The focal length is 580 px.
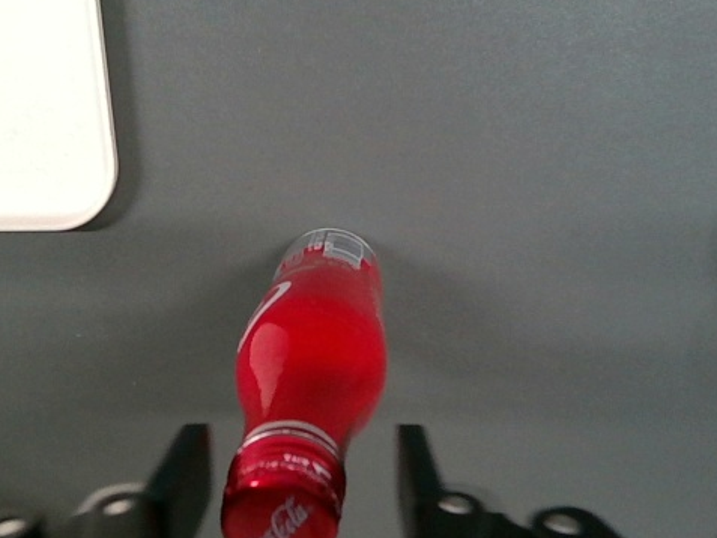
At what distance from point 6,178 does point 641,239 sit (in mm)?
313

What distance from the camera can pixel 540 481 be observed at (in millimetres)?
330

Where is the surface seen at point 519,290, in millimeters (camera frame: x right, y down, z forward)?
(81, 11, 297)

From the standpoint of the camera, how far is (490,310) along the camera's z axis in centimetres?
30.0

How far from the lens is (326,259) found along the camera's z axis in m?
0.239

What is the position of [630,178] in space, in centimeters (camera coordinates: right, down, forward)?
(13.0, -4.4, 28.2)

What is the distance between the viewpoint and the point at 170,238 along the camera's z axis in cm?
28.6

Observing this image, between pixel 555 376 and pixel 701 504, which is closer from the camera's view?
pixel 555 376

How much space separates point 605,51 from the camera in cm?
26.5

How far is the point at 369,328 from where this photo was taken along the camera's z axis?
18.3 cm

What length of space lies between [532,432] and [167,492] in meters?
0.250

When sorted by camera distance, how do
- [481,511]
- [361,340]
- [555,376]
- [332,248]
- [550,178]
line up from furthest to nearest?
[555,376]
[550,178]
[332,248]
[361,340]
[481,511]

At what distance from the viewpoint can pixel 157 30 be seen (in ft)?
0.847

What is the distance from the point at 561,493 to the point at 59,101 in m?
0.334

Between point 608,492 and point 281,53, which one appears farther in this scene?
point 608,492

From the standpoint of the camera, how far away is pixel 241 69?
26.4 cm

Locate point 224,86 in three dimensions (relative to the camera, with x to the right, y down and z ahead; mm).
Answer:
(-63, -86, 266)

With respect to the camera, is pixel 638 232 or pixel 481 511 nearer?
pixel 481 511

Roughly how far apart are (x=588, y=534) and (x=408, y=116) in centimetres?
20.9

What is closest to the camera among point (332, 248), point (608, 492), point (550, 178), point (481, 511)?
point (481, 511)

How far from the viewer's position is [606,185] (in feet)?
0.928

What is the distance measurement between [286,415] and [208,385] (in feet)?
0.599

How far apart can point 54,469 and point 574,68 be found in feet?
1.138
